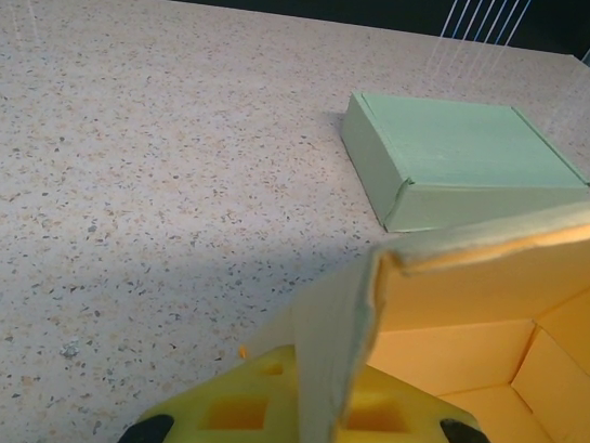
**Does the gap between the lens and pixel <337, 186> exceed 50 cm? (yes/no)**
no

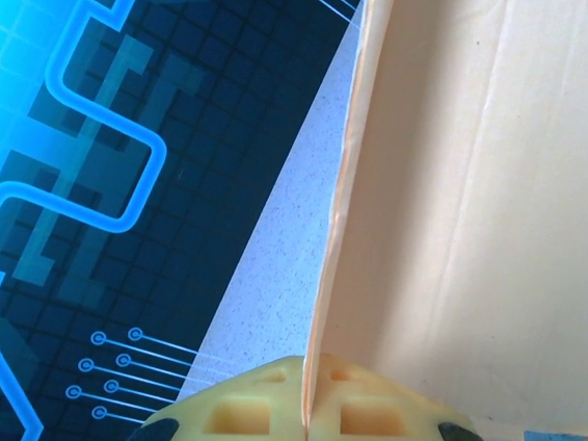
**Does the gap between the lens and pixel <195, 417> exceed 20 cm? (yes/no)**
no

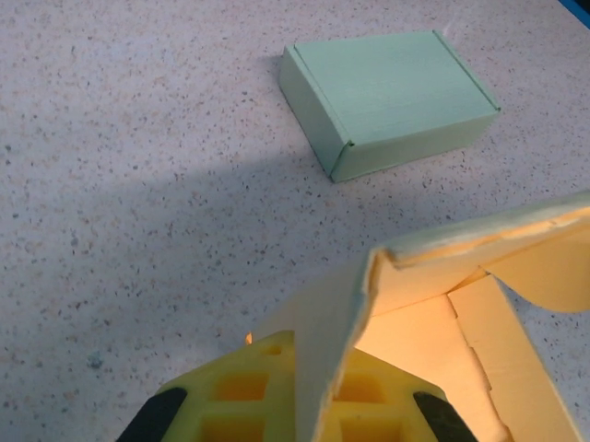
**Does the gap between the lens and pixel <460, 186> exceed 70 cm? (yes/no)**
no

